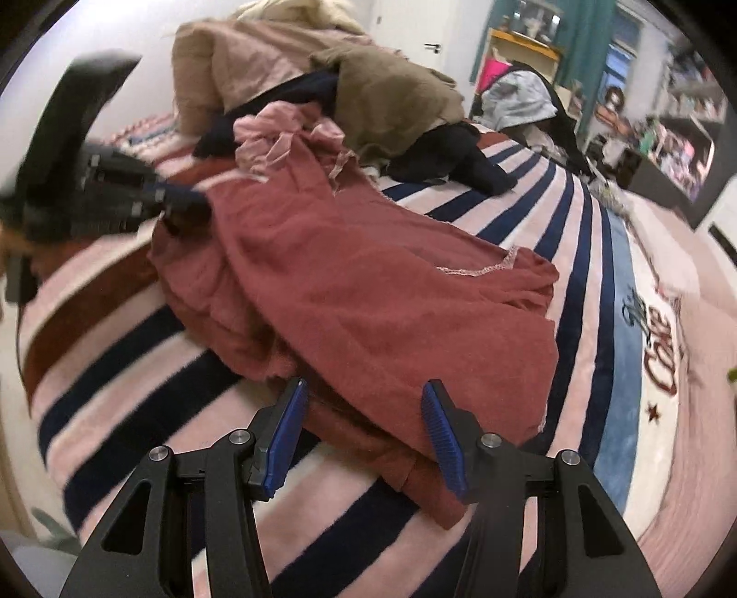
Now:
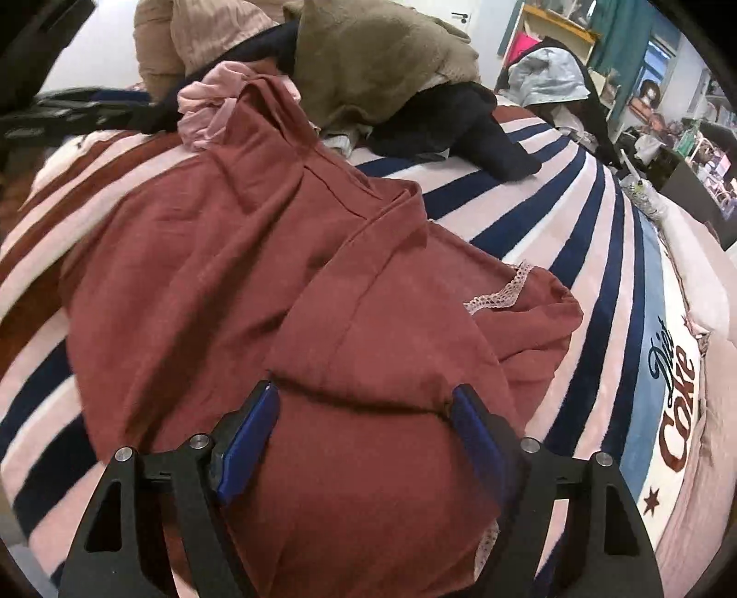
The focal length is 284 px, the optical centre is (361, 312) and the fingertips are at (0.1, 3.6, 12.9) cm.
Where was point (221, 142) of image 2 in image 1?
[276, 168]
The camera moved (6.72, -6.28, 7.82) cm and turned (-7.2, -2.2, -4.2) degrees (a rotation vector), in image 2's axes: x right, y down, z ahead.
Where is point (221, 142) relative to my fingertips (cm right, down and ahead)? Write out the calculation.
Same point in image 1: (276, 168)
Lens distortion: too large to triangulate
Depth by eye ~ 22.2 cm
Right of the camera ~ -14.0 cm
Down from the camera ~ -17.1 cm
From the fingertips = (right, down, depth) - fingertips = (-14.0, -17.1, 22.2) - (0.1, 3.6, 12.9) = (-14.1, -20.7, 9.3) cm
Between the fingers? no
